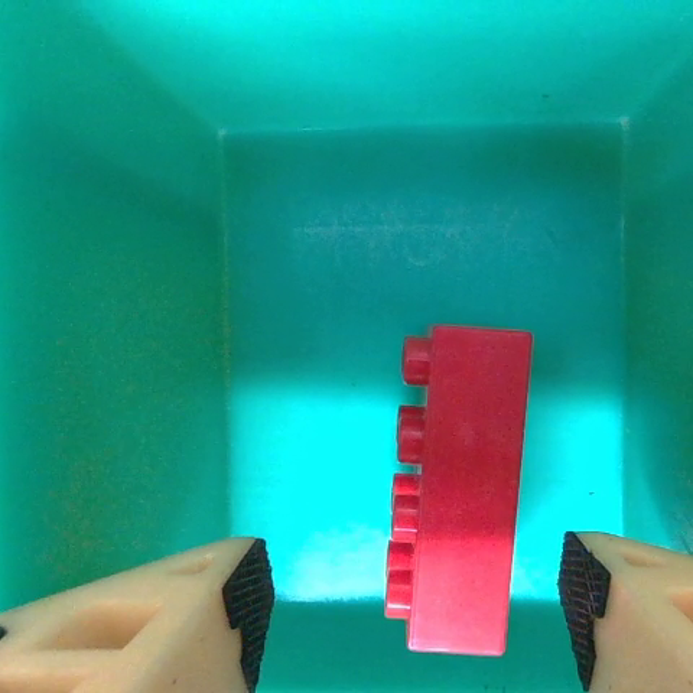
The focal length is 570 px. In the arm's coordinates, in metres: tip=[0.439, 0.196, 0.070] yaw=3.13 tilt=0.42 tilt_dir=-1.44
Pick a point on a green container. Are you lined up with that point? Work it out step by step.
Green container: at (210, 202)
Going straight down, the gripper lands at: (417, 545)
Error right in the picture ≈ -0.050 m
Error up in the picture ≈ 0.069 m
Picture right, in the arm's axes = (cos(yaw), sin(yaw)) = (cos(3.13), sin(3.13)) = (-1.000, 0.012)
Picture up, in the arm's axes = (-sin(yaw), cos(yaw)) = (-0.012, -1.000)
Move = error right × picture right + error up × picture up = -0.050 × (-1.000, 0.012) + 0.069 × (-0.012, -1.000) = (0.049, -0.070) m
Goal = tip + move = (0.439, 0.196) + (0.049, -0.070) = (0.488, 0.126) m
Distance to move = √(0.049² + (-0.070)²) = 0.085 m
Lined up (within 0.02 m)? 0.085 ≥ 0.02, so no
